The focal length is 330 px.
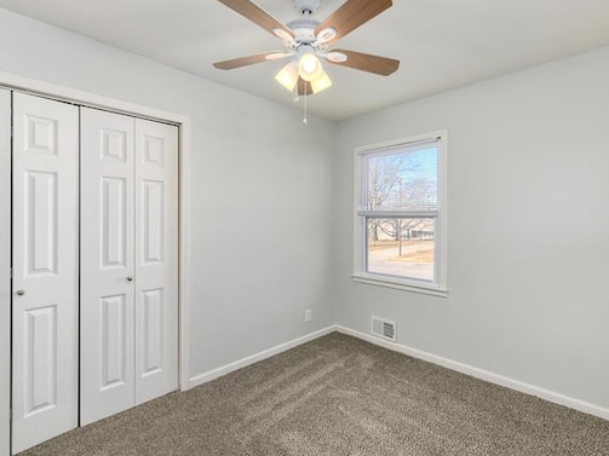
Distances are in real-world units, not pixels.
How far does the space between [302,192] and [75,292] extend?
6.93 feet

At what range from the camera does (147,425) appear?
7.41 ft

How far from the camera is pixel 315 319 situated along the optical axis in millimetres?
3712

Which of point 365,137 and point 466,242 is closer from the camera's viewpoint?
point 466,242

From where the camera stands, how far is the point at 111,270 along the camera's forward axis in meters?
2.37

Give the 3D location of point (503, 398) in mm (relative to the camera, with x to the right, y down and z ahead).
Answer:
(1471, 1258, 2450)

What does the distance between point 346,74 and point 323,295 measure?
233 cm

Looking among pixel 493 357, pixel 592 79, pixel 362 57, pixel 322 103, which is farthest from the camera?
pixel 322 103

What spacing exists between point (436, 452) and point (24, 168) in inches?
114

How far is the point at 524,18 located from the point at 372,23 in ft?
2.82

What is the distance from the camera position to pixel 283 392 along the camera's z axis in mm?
2615

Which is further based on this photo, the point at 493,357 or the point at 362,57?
the point at 493,357

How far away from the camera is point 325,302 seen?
3.83 meters

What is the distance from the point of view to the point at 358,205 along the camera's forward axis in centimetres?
370

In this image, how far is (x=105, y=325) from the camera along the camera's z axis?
2.36m

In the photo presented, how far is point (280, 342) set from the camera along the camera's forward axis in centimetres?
337

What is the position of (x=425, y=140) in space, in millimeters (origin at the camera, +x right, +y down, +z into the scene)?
(1145, -823, 3080)

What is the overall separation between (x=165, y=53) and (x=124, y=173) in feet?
2.89

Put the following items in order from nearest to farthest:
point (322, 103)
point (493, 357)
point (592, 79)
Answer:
point (592, 79) → point (493, 357) → point (322, 103)

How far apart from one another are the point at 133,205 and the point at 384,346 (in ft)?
8.69

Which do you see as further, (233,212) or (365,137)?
(365,137)

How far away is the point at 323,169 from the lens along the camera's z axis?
149 inches

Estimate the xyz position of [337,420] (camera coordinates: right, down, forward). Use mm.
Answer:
(223, 1278, 2260)
